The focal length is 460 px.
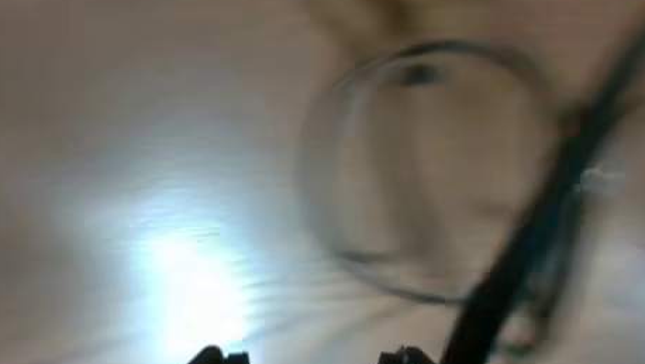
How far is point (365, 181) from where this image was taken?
254 mm

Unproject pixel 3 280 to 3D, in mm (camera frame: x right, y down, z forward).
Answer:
(-153, 47, 211)

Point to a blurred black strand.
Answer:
(521, 251)

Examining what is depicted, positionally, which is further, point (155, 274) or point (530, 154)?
point (530, 154)

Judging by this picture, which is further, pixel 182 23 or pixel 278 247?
pixel 278 247

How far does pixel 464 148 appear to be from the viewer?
0.267 m

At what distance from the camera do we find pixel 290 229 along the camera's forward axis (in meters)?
0.250

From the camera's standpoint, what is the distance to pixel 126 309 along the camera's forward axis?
23.6 cm

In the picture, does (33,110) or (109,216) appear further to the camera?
(109,216)

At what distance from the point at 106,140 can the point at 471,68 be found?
0.615ft

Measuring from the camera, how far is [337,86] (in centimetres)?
23.1

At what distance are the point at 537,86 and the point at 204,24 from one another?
0.186 m

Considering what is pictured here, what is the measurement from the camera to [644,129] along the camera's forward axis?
304 millimetres

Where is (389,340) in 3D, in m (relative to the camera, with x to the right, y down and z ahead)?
(0.045, 0.106, 0.300)

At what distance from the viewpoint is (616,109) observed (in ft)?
0.956

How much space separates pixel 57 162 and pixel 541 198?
27.9 cm

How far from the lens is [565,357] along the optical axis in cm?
36.5

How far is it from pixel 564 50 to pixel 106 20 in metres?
0.237
